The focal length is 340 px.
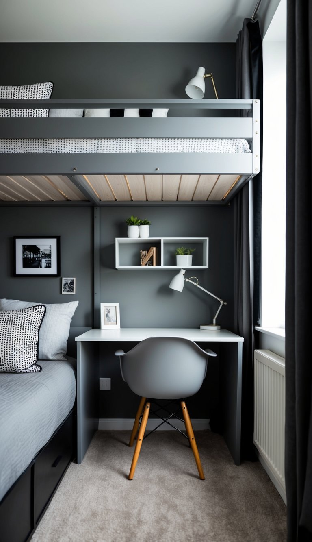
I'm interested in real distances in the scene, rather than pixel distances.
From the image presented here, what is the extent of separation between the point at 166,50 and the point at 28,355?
7.97ft

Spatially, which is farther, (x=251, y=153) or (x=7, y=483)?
(x=251, y=153)

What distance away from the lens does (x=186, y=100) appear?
194 cm

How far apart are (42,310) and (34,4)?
2.00 metres

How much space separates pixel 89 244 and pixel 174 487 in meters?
1.72

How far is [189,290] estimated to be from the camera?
8.64ft

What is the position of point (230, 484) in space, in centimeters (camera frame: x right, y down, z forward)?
(41, 116, 185)

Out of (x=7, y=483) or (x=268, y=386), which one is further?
(x=268, y=386)

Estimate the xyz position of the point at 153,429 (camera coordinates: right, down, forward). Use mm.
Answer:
(-20, 1205, 2596)

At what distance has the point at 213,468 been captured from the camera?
2020 mm

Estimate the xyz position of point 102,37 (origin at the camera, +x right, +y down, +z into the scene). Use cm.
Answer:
(-40, -176, 257)

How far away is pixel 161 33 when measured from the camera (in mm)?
2523

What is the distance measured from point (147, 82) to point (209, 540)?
9.39 ft

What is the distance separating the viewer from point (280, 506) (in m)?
1.66

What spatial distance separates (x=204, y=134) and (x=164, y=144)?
23cm

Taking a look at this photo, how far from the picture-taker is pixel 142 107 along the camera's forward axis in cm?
199

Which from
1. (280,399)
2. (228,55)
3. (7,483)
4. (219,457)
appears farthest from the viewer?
(228,55)

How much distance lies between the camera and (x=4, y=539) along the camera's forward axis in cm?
117

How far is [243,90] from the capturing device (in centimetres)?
217

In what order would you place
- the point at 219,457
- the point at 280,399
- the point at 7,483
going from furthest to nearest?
1. the point at 219,457
2. the point at 280,399
3. the point at 7,483

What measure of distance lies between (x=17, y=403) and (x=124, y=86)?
7.66 feet

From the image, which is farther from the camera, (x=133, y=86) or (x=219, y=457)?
(x=133, y=86)

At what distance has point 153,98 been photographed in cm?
263
